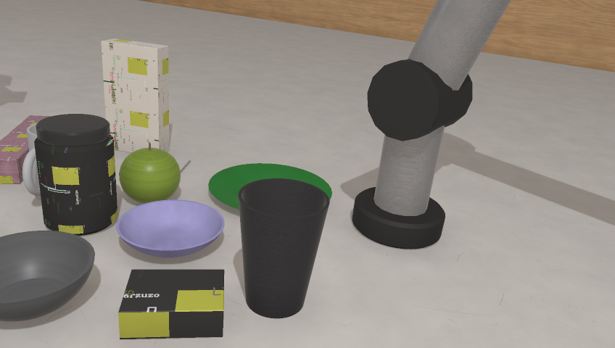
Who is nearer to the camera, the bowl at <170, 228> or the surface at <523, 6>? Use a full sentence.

For the bowl at <170, 228> versus the surface at <523, 6>, closer to the camera is the bowl at <170, 228>.

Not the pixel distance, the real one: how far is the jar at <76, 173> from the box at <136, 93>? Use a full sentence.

The jar at <76, 173> and the box at <136, 93> are 269 millimetres apart.

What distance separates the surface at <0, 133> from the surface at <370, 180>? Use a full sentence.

The Euclidean distance from the surface at <0, 133> to the surface at <370, 180> measures 625 millimetres.

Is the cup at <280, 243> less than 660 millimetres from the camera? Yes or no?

Yes

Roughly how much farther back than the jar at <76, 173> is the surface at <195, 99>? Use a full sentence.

The front-to-back separation from the jar at <76, 173> back to the surface at <195, 99> is 620 millimetres.

